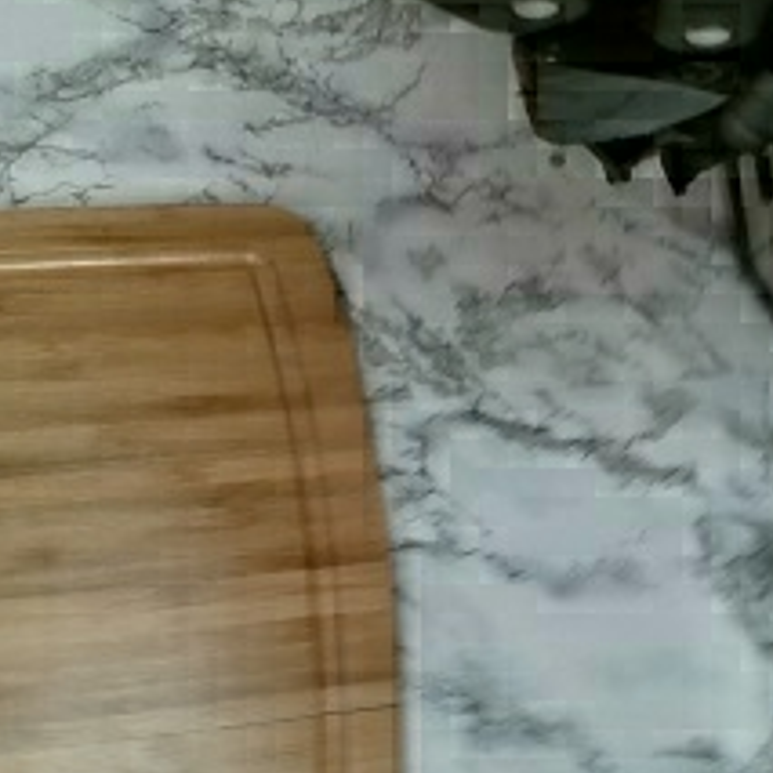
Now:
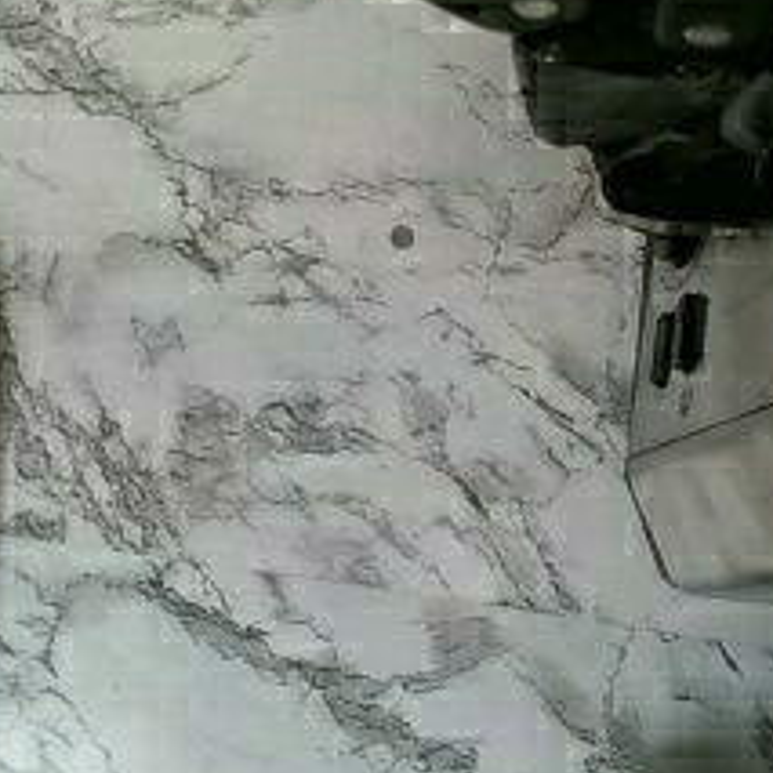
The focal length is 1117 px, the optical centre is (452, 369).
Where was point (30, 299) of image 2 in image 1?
[343, 253]
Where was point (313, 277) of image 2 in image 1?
[510, 199]
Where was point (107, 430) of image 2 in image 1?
[414, 325]
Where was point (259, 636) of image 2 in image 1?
[546, 430]
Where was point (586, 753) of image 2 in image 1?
[760, 453]
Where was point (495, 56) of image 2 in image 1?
hidden
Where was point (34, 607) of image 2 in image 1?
[405, 444]
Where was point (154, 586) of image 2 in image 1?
[473, 414]
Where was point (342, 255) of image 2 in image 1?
[524, 181]
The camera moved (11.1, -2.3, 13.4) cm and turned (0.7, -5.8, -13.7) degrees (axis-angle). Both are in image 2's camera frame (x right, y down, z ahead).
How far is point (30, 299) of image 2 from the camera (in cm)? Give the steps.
Same point in image 1: (343, 253)
Lens distortion: small
With the camera's turn undone = (343, 253) rotated by (-0.7, 5.8, 13.7) degrees = (484, 258)
Shift in x = 484 − 30 = 454 px
Pixels from centre = 484 − 452 = 32 px
Depth = (focal length × move right − pixels from centre × move ahead) / shift = (1117 × 11.1 − 32 × 13.4) / 454 = (12398.7 − 428.8) / 454 = 11969.9 / 454 = 26.4 cm
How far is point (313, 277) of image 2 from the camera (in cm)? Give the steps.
Same point in image 1: (510, 199)
Lens distortion: small
With the camera's turn undone = (510, 199) rotated by (-0.7, 5.8, 13.7) degrees = (661, 243)
Shift in x = 661 − 313 = 348 px
Pixels from centre = 661 − 452 = 209 px
Depth = (focal length × move right − pixels from centre × move ahead) / shift = (1117 × 11.1 − 209 × 13.4) / 348 = (12398.7 − 2800.6) / 348 = 9598.1 / 348 = 27.6 cm
